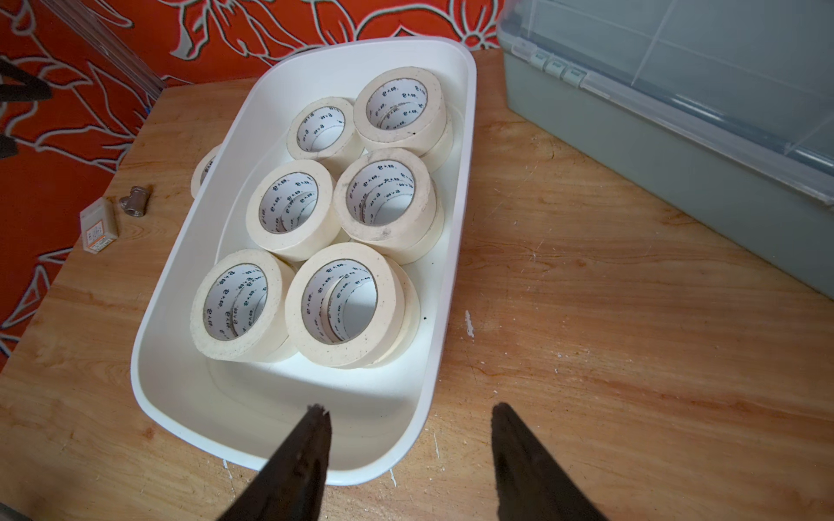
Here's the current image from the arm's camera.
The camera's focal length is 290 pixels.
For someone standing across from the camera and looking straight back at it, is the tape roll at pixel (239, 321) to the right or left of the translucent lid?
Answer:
Right.
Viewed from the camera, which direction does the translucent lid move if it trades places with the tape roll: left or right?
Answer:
Left.
